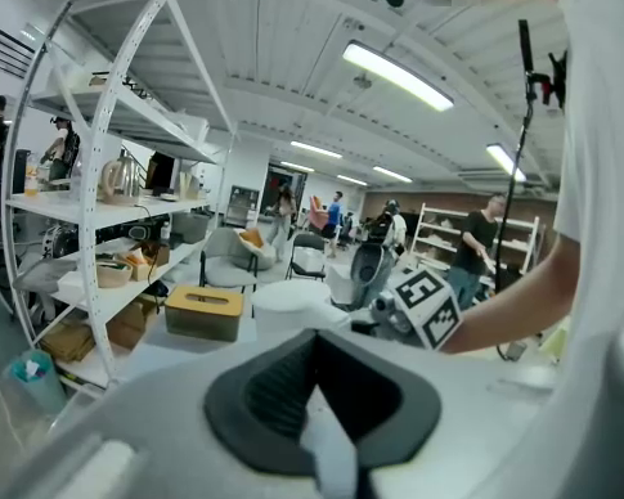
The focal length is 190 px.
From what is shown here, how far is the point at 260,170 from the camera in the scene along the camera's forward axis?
510.2 cm

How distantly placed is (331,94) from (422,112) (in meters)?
1.39

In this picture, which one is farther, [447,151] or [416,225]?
[416,225]

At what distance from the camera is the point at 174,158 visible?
1990 millimetres

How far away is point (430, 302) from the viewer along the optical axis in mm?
197

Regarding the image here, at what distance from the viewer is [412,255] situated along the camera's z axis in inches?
194.21

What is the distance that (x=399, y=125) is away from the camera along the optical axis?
2.81 metres

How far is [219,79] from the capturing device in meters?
2.03

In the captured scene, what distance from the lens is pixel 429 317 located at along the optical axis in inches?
7.40

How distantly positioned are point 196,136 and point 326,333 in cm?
164.5

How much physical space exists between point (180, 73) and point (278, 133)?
12.697ft

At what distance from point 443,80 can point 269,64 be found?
2133 mm

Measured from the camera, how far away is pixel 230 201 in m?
5.16

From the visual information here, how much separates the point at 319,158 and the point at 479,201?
4.15m

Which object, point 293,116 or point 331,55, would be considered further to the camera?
point 293,116

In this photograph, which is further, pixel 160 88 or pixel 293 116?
pixel 293 116

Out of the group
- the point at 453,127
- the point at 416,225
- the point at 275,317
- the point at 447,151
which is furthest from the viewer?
the point at 416,225

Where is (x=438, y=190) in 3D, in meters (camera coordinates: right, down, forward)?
(3.399, -1.535, 4.549)

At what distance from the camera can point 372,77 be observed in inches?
71.26

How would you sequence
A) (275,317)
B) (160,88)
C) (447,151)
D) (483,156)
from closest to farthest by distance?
(275,317), (160,88), (483,156), (447,151)

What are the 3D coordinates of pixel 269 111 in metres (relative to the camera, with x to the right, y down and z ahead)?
(-0.850, -2.762, 3.287)

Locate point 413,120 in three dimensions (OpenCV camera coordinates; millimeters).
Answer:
(1637, -2044, 2511)

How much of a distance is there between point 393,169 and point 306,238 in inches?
144.60
